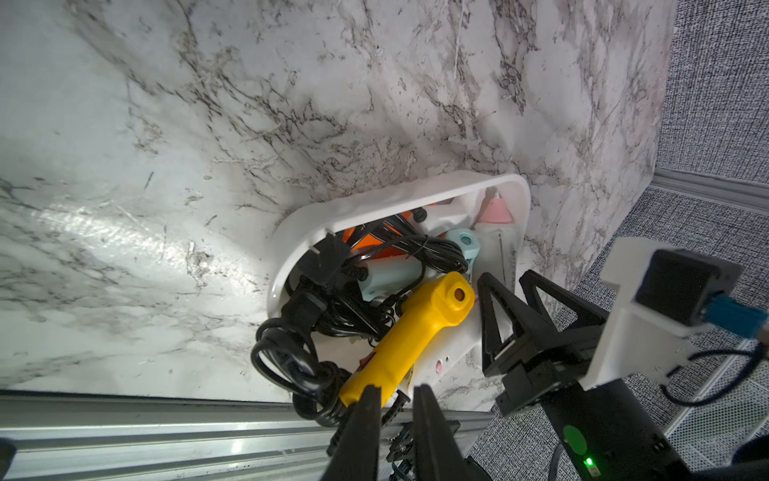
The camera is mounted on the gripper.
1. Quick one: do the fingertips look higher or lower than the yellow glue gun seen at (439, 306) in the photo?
lower
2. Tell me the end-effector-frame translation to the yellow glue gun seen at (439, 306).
right by 2.9 cm, down by 2.1 cm, forward by 7.3 cm
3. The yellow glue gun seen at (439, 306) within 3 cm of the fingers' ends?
no
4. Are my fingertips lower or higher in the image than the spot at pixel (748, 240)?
lower
